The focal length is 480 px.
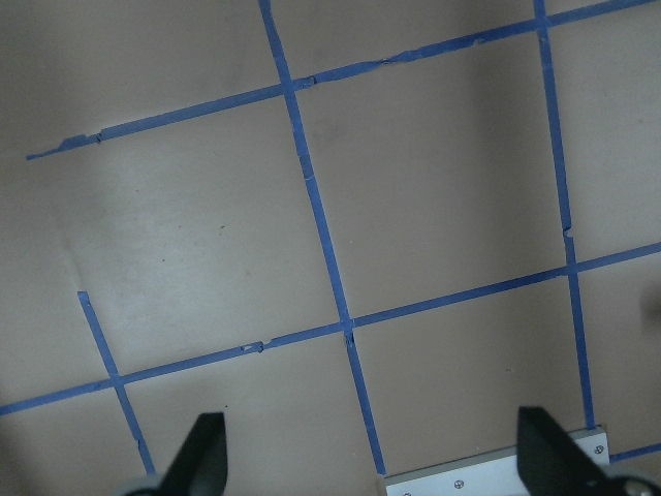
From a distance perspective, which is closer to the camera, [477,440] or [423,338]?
[423,338]

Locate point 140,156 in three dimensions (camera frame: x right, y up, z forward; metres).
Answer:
(-0.181, 0.082, 0.443)

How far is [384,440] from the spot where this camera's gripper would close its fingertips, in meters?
0.402

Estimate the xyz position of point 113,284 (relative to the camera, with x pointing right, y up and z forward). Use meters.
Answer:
(-0.220, -0.039, 0.471)

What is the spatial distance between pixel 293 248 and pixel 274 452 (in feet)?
0.761

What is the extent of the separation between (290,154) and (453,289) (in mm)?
213

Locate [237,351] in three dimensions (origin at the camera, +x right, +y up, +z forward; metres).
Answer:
(-0.103, -0.111, 0.494)

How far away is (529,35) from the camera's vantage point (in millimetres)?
433

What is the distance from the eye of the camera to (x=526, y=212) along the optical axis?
1.550ft

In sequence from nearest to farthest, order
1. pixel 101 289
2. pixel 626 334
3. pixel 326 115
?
1. pixel 326 115
2. pixel 101 289
3. pixel 626 334

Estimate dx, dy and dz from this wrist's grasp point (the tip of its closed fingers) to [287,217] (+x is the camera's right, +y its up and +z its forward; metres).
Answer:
(-0.058, 0.087, 0.303)

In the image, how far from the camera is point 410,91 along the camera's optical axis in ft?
1.443

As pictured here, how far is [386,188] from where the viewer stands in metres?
0.460

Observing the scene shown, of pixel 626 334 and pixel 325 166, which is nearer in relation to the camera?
pixel 325 166

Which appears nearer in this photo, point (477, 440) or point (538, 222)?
point (538, 222)

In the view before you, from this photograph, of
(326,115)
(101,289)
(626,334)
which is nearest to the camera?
(326,115)

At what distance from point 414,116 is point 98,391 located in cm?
42.4

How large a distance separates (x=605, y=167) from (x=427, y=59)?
20.6 centimetres

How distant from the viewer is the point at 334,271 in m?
0.478

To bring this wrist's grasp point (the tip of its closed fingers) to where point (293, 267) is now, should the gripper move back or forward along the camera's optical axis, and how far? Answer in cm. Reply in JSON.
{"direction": "forward", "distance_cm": 31.5}

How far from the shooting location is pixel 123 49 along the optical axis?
42.0 cm

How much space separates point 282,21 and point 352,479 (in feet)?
1.580

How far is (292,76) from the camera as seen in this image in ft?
1.418

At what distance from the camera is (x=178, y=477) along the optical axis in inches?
4.35

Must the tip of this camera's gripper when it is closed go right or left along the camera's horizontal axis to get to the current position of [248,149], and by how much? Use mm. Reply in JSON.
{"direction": "left", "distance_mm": 93}

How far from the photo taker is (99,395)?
19.62 inches

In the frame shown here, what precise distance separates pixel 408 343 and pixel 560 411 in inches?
7.62
